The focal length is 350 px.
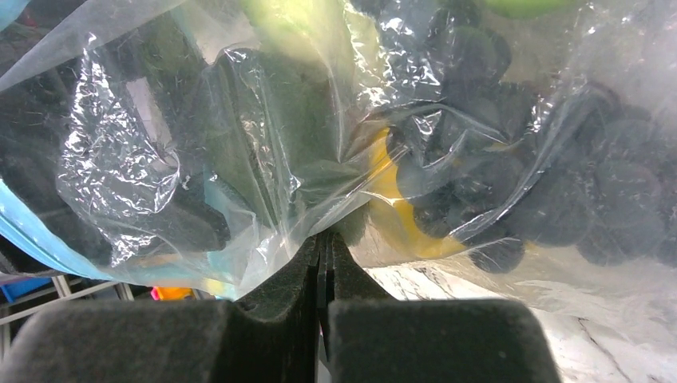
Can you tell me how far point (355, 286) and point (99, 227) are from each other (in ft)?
0.34

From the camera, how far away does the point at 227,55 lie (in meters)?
0.12

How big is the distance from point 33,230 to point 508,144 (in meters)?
0.17

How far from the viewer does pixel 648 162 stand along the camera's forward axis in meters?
0.12

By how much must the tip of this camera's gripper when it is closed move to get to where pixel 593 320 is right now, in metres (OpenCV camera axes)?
(0.123, 0.040, 0.008)

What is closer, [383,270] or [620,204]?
[620,204]

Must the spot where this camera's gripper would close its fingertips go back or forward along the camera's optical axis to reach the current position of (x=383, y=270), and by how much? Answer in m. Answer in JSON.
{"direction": "forward", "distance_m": 0.121}

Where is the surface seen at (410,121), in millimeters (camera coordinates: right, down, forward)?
(25, -26, 127)

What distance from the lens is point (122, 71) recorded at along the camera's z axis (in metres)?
0.12

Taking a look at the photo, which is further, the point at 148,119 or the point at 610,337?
the point at 610,337

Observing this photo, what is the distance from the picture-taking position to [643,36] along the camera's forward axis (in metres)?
0.12

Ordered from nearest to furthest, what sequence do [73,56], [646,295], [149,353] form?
1. [149,353]
2. [73,56]
3. [646,295]

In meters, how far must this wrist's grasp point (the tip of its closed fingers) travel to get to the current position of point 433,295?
0.12

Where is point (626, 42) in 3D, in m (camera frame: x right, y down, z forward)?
(0.099, -0.053, 0.119)

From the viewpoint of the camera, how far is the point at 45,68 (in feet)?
0.37

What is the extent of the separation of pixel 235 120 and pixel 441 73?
7.8cm

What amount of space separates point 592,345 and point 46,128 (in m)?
0.24

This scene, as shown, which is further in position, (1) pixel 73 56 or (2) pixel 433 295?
(2) pixel 433 295

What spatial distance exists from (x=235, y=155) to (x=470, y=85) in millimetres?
92

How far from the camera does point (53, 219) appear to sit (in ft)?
0.41

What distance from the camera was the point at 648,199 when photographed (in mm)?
127

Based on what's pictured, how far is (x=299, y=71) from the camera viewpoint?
12.7 cm

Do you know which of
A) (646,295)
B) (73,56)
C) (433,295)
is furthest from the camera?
(433,295)

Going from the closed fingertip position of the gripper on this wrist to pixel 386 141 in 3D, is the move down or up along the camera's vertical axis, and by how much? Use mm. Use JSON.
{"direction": "up", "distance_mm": 38}

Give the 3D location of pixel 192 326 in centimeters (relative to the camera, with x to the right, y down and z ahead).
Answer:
(-1.4, 1.2, 3.2)

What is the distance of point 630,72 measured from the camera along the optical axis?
12.1 centimetres
